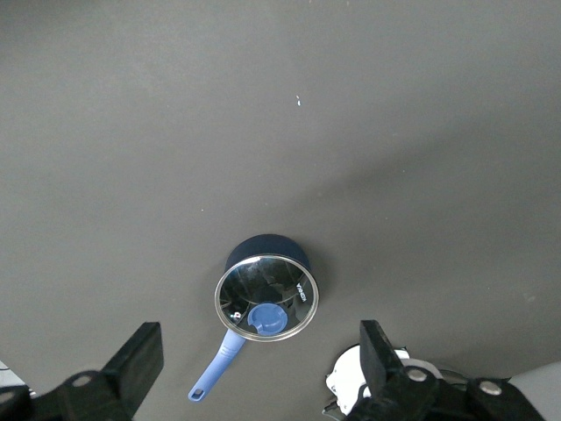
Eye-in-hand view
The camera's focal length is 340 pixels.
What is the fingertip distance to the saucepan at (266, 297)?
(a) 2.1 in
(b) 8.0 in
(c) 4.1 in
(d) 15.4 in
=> (d) 15.4 in
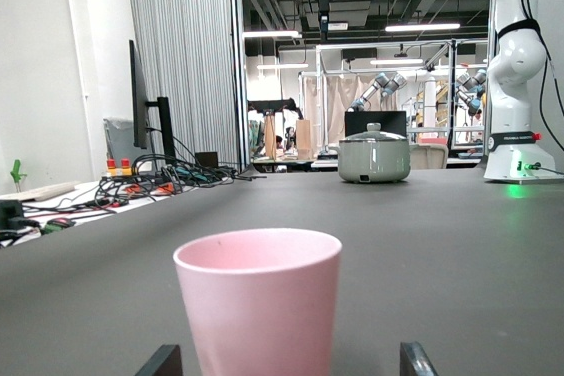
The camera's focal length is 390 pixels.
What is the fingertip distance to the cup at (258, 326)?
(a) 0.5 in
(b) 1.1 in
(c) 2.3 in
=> (b) 1.1 in
